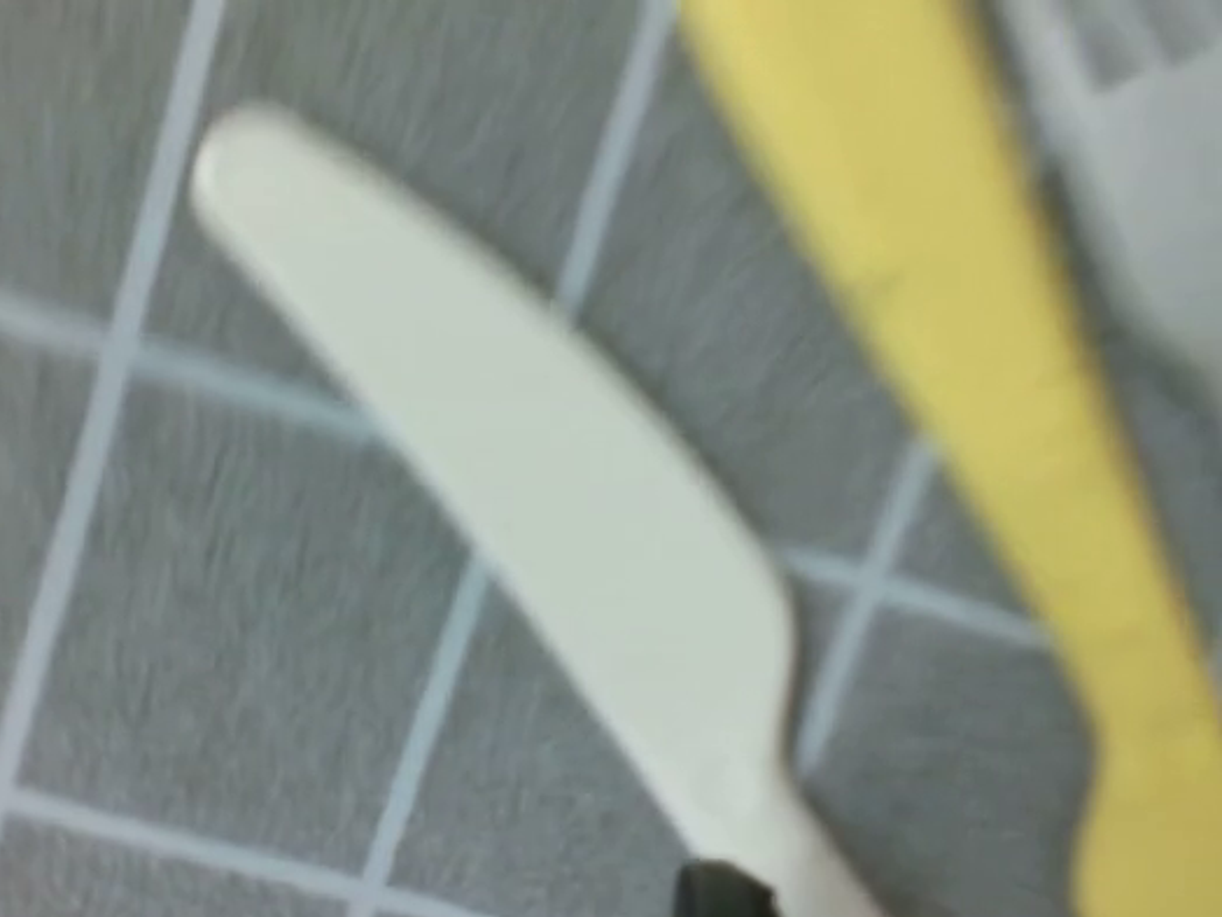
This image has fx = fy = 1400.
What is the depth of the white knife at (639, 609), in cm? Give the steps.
Actual span ≈ 2.3 cm
Edges: (562, 665), (750, 529)
Span in pixels = sqrt((750 - 562)^2 + (665 - 529)^2) = 232 px
Depth = focal length * actual span / span in pixels = 1400 * 2.3 / 232 = 13.9 cm
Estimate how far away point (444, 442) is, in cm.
13.6
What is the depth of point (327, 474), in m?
0.14
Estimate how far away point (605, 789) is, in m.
0.15
